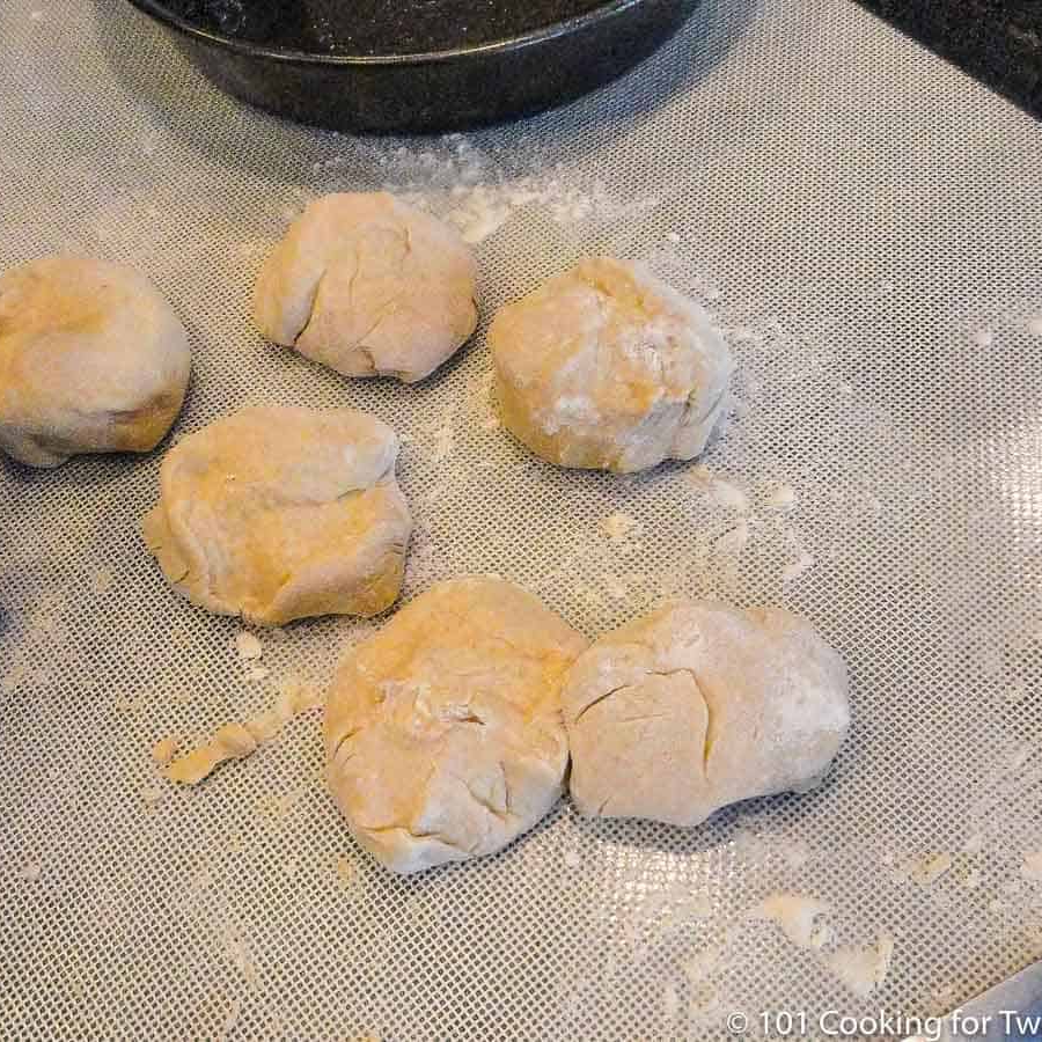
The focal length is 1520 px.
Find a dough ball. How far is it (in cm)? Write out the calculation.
Position in the image: (450, 724)
Endpoints: (384, 863), (518, 588)
Size in pixels = √((518 − 384)² + (863 − 588)²) = 306 px
Real size ≈ 8.2 cm
Depth = focal length × real size ÷ size in pixels = 1520 × 8.2 ÷ 306 = 40.7 cm
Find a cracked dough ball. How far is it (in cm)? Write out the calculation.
Position in the image: (702, 711)
Endpoints: (572, 745), (846, 675)
Size in pixels = √((846 − 572)² + (745 − 675)²) = 283 px
Real size ≈ 7.5 cm
Depth = focal length × real size ÷ size in pixels = 1520 × 7.5 ÷ 283 = 40.3 cm
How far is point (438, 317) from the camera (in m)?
0.476
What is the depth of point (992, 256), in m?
0.491
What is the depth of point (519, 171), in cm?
53.1
